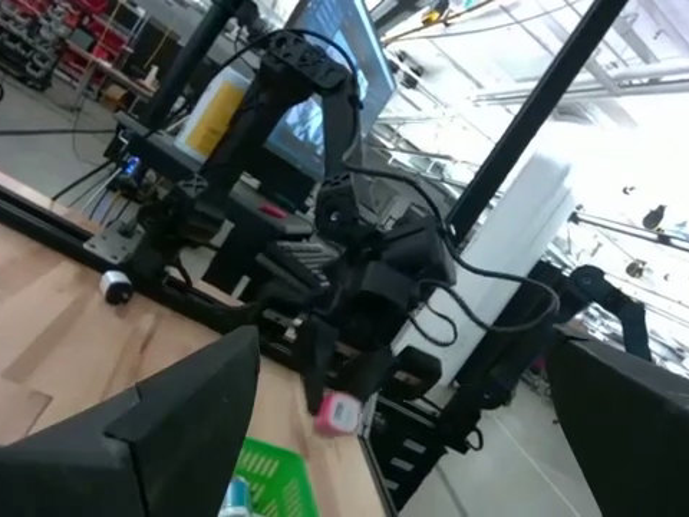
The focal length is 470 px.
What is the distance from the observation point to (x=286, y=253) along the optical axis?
3.327 ft

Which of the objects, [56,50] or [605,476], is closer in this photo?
[605,476]

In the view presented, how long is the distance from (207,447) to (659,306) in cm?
513.5

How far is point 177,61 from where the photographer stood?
1.078 meters

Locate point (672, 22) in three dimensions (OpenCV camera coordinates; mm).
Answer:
(2147, -1546, 2949)

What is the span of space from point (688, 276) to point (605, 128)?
61.80 inches

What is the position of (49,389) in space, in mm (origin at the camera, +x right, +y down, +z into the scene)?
(-248, 111, 396)

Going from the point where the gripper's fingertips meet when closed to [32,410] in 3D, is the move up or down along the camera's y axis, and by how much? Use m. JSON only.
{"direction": "down", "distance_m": 0.098}

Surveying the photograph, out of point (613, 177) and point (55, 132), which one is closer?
point (55, 132)

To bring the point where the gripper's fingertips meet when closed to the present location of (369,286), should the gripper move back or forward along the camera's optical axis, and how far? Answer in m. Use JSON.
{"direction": "forward", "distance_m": 0.317}

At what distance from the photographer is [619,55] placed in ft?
11.018

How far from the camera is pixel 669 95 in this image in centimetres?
333.9

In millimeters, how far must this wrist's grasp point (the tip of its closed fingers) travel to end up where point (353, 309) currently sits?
323

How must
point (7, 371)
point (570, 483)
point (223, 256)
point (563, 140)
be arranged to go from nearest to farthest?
1. point (7, 371)
2. point (223, 256)
3. point (570, 483)
4. point (563, 140)

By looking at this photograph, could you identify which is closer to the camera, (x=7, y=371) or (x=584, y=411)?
(x=584, y=411)

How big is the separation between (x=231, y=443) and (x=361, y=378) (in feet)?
1.106

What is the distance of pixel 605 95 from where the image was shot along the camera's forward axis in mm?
3538

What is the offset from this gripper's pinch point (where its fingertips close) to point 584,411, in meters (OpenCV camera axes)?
(0.032, 0.009, -0.022)

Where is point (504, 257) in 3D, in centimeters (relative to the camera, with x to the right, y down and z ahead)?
(145.6, -0.5, 417.6)

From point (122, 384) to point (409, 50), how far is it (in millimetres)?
5099

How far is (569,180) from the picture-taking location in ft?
13.320

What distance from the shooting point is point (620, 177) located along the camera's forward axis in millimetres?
4548

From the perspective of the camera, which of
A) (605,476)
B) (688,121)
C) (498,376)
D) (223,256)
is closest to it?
(605,476)

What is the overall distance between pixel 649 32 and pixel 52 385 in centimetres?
398.7

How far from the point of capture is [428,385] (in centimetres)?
46.1

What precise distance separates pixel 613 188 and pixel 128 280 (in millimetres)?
5086

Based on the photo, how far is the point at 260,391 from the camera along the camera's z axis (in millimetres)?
613
